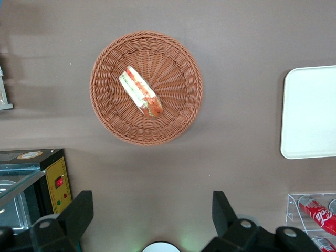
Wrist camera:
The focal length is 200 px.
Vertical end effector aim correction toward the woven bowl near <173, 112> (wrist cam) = up
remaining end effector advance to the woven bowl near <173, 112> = 0.43 meters
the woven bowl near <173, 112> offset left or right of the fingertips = right 0.03 meters
